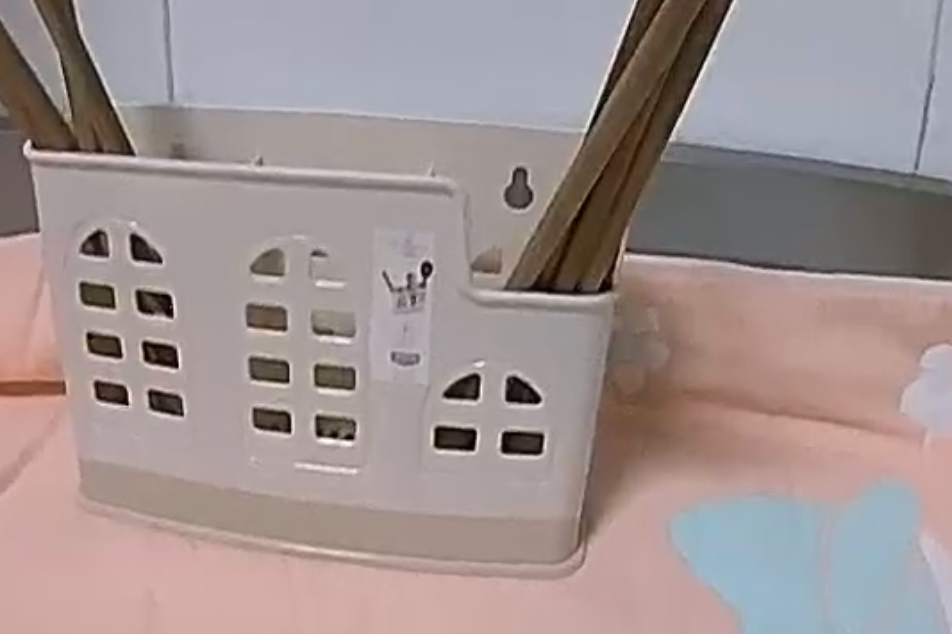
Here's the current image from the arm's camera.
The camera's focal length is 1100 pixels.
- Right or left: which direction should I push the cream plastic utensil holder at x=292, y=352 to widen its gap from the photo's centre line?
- left
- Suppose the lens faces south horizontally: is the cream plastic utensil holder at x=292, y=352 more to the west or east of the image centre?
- east
